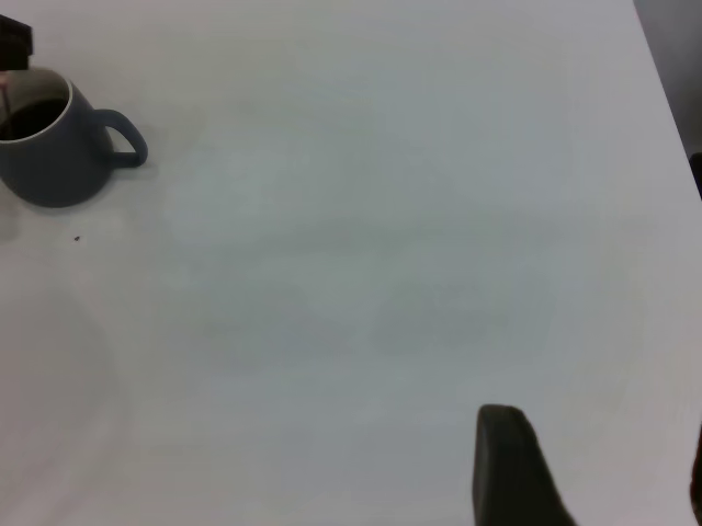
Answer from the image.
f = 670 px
| the cup near (49, 152) depth (meters) | 0.53 |
| the cup near (49, 152) / pixel (30, 122) distance (meters) | 0.07 |
| depth at pixel (30, 122) (meters) | 0.58 |
| pixel (434, 196)/pixel (661, 480) closer to camera | pixel (661, 480) |
| depth at pixel (668, 476) (meters) | 0.45 |
| distant one of pixel (99, 333), pixel (376, 81) | pixel (376, 81) |
| range to pixel (211, 160) (meters) | 0.60 |
